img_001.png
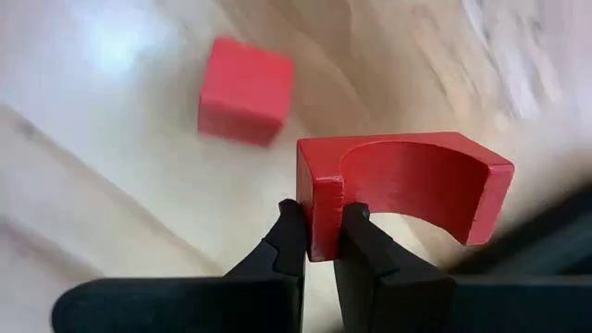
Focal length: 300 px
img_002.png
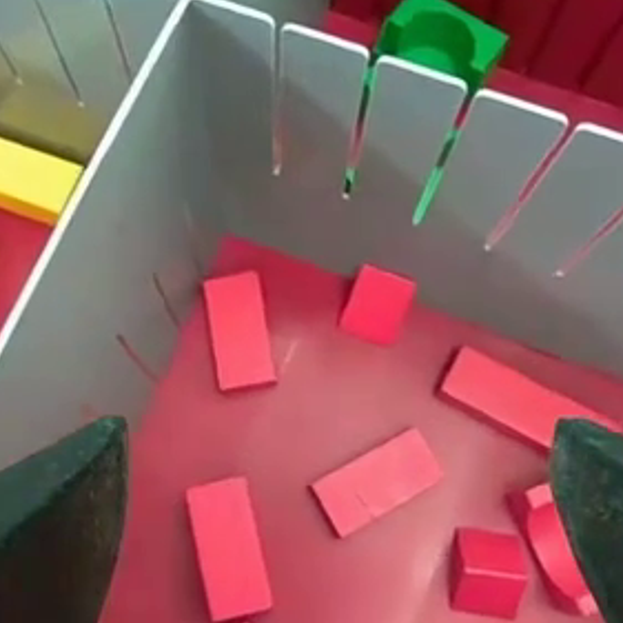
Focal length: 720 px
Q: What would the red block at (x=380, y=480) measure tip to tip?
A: Around 0.062 m
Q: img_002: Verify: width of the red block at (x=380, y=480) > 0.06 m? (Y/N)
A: N
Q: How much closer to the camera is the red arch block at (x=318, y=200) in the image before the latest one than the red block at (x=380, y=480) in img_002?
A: 0.274 m
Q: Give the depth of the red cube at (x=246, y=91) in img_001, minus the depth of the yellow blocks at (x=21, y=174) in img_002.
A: -0.281 m
